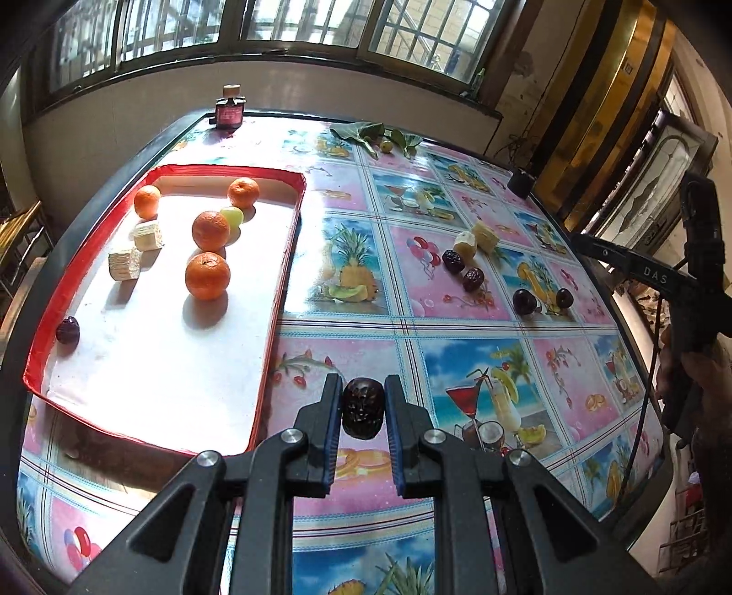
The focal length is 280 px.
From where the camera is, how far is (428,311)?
25.5 centimetres

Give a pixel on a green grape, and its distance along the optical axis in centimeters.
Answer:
[232, 217], 24.0 centimeters

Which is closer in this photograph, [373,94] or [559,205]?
[373,94]

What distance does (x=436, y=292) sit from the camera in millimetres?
273

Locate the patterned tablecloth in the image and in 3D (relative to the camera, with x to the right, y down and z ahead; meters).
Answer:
(458, 366), at (0.081, 0.049, 0.227)

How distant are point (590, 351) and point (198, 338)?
0.450 metres

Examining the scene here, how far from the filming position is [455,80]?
1027 millimetres

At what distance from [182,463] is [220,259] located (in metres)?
0.147

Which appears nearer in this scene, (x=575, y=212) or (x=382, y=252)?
(x=382, y=252)

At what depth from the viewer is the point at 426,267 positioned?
0.954 feet

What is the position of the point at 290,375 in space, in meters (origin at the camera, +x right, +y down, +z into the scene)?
(-0.050, 0.046, 0.188)

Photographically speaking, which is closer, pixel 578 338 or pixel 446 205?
pixel 578 338

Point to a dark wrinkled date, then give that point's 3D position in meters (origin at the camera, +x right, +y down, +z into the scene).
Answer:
(363,408), at (0.000, 0.039, 0.108)

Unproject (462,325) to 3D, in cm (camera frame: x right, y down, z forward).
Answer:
(9.5, 1.5, 25.6)

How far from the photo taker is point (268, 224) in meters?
0.271

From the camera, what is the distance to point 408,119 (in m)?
1.135

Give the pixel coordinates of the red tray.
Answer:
(279,293)

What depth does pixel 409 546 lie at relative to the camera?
12.5 cm

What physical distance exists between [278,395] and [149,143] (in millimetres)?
516

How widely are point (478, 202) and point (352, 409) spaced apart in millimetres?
460

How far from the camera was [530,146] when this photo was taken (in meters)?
1.207
